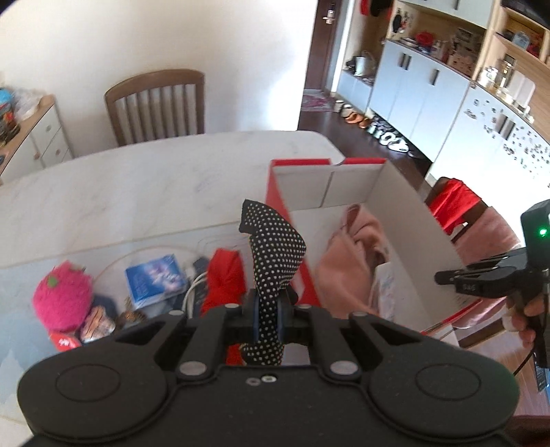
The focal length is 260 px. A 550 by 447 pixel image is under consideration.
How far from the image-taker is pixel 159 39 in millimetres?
765

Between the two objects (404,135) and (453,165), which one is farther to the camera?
(404,135)

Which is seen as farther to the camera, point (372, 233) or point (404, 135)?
point (404, 135)

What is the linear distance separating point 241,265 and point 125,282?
171 millimetres

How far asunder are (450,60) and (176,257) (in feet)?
7.672

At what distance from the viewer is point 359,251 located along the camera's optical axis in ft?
1.111

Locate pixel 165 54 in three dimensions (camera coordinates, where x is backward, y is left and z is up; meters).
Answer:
(-0.835, 0.458, 0.785)

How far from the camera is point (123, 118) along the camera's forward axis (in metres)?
0.909

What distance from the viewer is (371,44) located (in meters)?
2.096

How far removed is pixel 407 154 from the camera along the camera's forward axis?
2040mm

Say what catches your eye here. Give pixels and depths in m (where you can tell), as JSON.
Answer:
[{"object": "wooden chair", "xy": [158, 103], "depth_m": 0.950}, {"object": "pink plush strawberry", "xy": [62, 296], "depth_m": 0.214}, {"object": "white cable", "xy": [190, 295]}, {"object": "red cloth", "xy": [223, 279], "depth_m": 0.296}, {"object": "blue packet", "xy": [155, 277], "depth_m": 0.295}, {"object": "red box", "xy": [280, 203]}]

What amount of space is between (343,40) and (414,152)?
1.475 meters

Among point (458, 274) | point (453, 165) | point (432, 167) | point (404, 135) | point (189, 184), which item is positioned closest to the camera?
point (458, 274)

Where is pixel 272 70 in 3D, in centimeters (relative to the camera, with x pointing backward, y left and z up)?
(-106.1, -0.7, 80.6)

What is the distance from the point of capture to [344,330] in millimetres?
88

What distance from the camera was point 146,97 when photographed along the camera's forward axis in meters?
0.905

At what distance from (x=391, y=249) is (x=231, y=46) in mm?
1077

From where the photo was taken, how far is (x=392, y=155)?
2.005 metres
